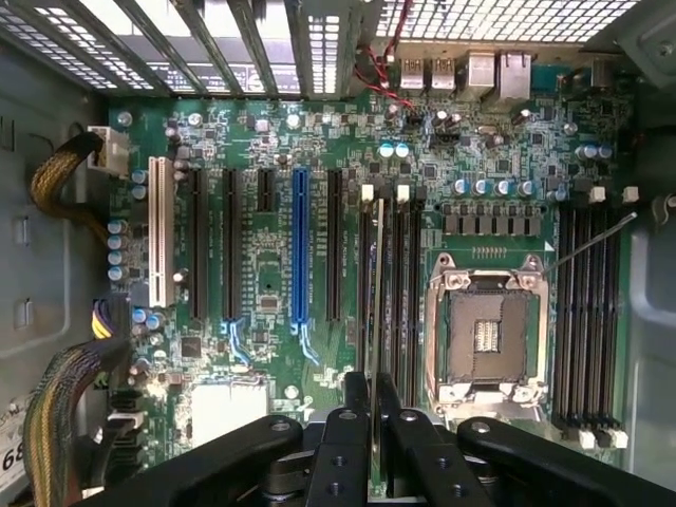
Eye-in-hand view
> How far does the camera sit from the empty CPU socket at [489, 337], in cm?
Depth: 25.9 cm.
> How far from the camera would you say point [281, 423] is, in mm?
I'd estimate 102 mm.
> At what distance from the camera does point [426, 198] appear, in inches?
Close to 9.2 in.
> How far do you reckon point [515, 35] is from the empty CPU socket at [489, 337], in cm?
Somewhere around 17.0 cm.
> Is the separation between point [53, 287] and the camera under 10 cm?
No
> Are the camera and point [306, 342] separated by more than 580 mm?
No
